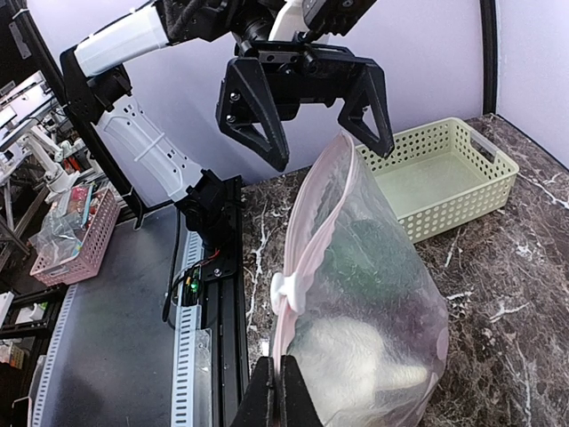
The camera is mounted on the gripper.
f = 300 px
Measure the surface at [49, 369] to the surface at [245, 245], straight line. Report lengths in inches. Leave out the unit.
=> 20.7
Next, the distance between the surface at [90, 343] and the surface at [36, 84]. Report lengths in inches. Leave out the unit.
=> 182.3
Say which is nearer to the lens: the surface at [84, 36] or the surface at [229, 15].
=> surface at [229, 15]
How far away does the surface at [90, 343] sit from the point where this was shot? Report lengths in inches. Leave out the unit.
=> 19.7
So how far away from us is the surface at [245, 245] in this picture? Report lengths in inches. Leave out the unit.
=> 22.7
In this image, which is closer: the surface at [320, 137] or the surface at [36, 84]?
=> surface at [320, 137]
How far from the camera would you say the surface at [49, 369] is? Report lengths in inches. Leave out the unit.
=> 18.6
